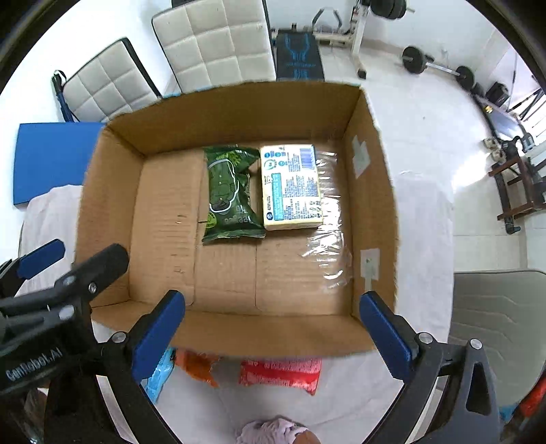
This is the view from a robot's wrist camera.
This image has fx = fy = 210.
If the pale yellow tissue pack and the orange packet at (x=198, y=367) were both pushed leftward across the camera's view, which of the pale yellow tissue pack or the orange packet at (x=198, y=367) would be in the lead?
the orange packet
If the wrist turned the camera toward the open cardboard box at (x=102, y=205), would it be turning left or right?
left
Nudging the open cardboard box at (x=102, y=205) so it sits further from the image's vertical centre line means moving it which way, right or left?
left
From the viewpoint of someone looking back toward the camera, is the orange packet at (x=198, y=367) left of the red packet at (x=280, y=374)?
no
